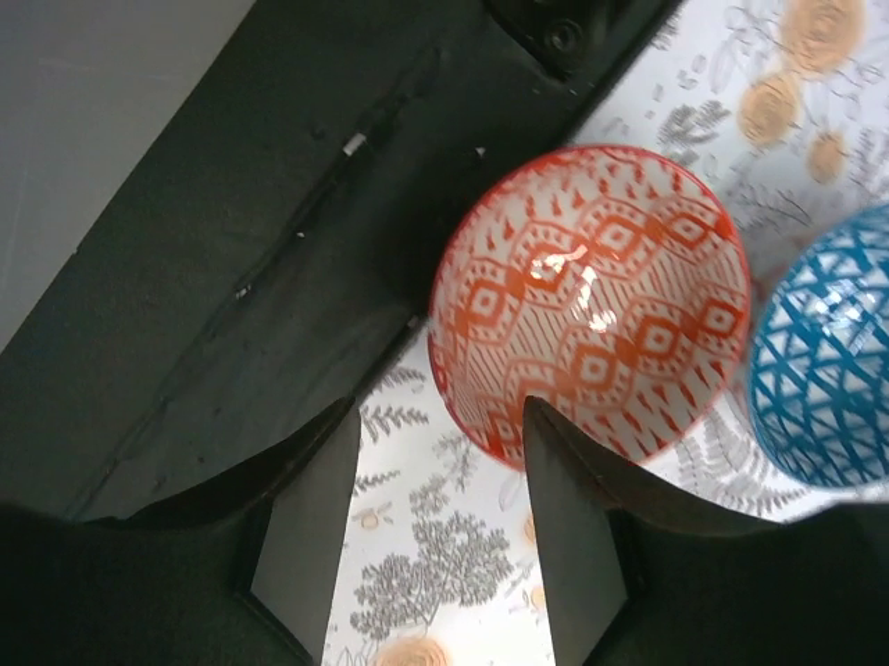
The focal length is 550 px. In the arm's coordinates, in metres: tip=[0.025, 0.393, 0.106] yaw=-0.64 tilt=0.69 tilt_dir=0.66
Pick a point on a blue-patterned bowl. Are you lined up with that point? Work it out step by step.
Blue-patterned bowl: pixel (820, 354)
Going straight down, the gripper lands at: (398, 340)
Offset right in the image ≈ 0.202 m
Offset up in the image ≈ -0.012 m
Image right, in the arm's axes = (cos(yaw), sin(yaw)) = (cos(-0.64), sin(-0.64)) = (0.802, -0.597)
Image up, in the arm's axes = (-sin(yaw), cos(yaw)) = (0.597, 0.802)
Move = offset right * image right + offset up * image up = 0.202 * (0.802, -0.597) + (-0.012) * (0.597, 0.802) = (0.155, -0.130) m
Target = tip + move = (0.025, 0.393) + (0.155, -0.130) = (0.180, 0.263) m
Length of the move = sqrt(0.155^2 + (-0.130)^2) = 0.202 m
Lined up (within 0.02 m)? 0.202 >= 0.02, so no
